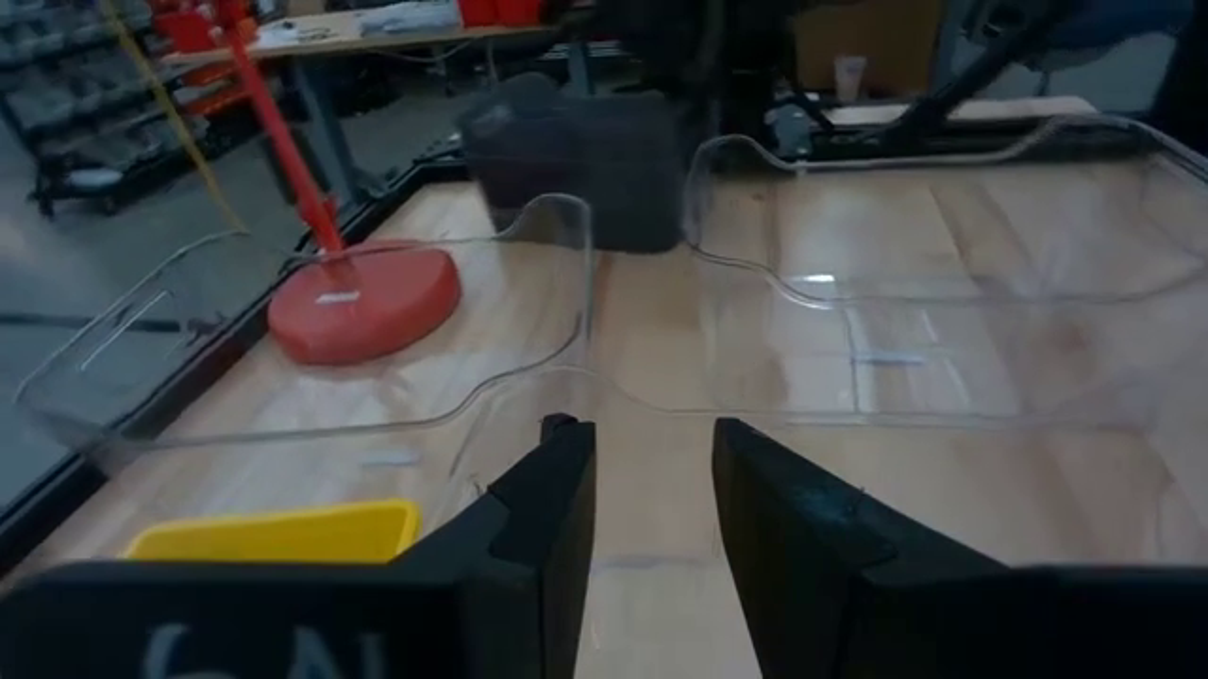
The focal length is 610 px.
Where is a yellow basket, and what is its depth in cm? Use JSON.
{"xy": [363, 530], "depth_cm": 23.5}
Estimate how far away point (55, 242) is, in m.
2.98
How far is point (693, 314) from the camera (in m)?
0.43
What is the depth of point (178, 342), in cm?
45.8
